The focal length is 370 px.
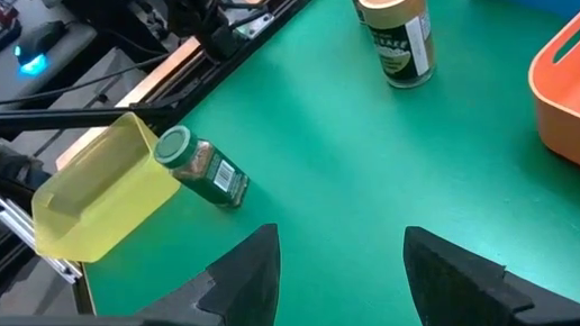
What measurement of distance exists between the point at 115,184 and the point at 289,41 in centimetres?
33.8

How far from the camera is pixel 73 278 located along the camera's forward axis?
1.602 ft

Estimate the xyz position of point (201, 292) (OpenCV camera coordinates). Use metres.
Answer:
(-0.016, 0.023, 0.064)

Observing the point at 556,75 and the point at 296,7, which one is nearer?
the point at 556,75

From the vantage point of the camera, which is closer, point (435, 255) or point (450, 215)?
point (435, 255)

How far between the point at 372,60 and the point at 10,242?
1.977 ft

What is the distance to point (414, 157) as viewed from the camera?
1.188 ft

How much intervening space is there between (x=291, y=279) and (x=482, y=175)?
204 millimetres

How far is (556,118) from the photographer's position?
0.26 m

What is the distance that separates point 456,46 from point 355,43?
0.429 feet

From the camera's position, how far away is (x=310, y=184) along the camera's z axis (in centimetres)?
40.0

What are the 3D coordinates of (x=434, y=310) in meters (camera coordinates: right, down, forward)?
(0.034, 0.035, 0.082)

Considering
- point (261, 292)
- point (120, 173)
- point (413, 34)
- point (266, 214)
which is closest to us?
point (261, 292)

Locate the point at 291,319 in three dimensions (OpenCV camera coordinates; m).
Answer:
(0.002, 0.146, 0.332)

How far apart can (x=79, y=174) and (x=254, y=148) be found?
0.27 meters

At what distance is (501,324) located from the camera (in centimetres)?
5.8

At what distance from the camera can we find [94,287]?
467 mm

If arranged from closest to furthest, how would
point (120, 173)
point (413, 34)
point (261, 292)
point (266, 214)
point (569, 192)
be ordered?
point (261, 292), point (569, 192), point (413, 34), point (266, 214), point (120, 173)

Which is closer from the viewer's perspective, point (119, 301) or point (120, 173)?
point (119, 301)

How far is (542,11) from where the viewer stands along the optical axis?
385mm

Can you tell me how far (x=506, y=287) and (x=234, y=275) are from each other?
0.168 ft

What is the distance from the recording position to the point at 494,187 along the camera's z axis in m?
0.31

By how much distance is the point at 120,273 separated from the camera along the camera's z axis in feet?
1.51
